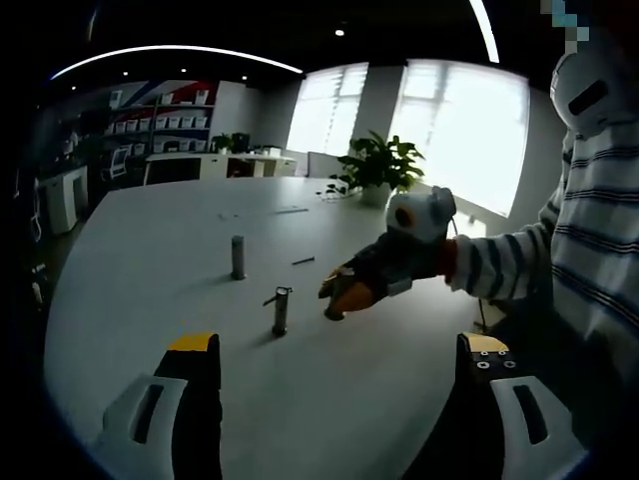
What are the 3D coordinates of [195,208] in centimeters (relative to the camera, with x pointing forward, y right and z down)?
(51.8, -40.9, -10.7)

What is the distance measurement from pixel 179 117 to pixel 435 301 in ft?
17.702

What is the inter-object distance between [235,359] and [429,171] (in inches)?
106.80

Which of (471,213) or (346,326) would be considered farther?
(471,213)

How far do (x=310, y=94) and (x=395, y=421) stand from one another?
4.596m

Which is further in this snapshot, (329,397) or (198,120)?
(198,120)

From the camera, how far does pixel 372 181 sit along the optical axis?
86.9 cm

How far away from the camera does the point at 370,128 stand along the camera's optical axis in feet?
8.671

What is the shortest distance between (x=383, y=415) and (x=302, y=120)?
4.469 metres

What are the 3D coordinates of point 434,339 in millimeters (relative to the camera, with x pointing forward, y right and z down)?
(260, 145, 136)

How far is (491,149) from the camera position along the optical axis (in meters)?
1.743

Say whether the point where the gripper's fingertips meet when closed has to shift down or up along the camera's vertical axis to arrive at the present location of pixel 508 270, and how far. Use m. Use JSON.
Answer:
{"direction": "up", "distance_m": 0.021}

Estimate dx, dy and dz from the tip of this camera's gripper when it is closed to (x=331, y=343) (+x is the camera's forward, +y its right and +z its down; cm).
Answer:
(11.6, -0.7, 5.8)

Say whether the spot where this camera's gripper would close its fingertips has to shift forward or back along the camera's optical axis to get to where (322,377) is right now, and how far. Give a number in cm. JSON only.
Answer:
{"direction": "forward", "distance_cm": 7.0}

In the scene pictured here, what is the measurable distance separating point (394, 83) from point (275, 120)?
3.041 meters

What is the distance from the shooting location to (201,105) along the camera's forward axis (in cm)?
332.1

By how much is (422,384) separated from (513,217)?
2456 millimetres

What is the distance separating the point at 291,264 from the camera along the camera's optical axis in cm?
37.3

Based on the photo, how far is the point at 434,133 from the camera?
2.166 m

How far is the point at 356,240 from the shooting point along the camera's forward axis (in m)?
0.544

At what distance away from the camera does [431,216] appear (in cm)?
22.4

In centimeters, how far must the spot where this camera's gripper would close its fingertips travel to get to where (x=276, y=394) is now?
10.7

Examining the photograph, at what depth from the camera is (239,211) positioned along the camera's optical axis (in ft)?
1.844

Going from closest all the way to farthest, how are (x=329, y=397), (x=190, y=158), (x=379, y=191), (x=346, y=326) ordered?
(x=329, y=397) → (x=346, y=326) → (x=379, y=191) → (x=190, y=158)

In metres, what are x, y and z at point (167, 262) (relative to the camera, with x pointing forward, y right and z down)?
(0.278, -0.286, 0.030)

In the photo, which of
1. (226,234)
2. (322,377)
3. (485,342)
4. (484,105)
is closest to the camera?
(485,342)

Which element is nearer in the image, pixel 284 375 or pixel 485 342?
pixel 485 342
